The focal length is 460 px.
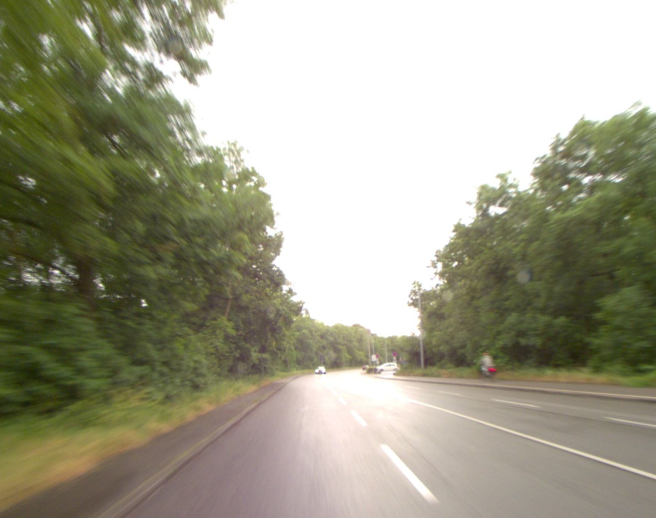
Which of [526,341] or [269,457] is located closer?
[269,457]

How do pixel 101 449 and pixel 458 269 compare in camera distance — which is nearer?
pixel 101 449

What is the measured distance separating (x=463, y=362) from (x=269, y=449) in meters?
35.8

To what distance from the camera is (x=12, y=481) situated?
524 centimetres

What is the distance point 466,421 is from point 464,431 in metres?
1.68

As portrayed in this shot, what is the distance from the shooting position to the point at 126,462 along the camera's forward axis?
22.4 ft

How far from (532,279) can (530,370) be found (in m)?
6.27

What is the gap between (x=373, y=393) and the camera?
911 inches

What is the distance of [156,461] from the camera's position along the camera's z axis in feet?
22.4

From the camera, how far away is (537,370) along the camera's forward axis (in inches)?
1103

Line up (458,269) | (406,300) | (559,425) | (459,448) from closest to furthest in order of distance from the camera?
(459,448) → (559,425) → (458,269) → (406,300)

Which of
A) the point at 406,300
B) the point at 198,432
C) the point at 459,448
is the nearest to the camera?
the point at 459,448

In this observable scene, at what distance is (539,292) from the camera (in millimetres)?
29911

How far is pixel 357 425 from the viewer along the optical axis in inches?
450

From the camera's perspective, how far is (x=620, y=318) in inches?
947

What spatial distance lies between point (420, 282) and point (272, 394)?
39.2 metres

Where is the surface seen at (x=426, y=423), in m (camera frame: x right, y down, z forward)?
(2.59, 4.24, 11.49)

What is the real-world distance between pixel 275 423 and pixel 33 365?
6.01 metres

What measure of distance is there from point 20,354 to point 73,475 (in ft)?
13.6

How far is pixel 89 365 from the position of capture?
952 centimetres

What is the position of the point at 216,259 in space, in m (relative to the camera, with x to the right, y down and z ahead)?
(-3.28, 0.04, 13.54)

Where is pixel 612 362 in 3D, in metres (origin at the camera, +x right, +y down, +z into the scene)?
(15.10, 5.50, 24.46)

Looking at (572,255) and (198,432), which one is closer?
(198,432)
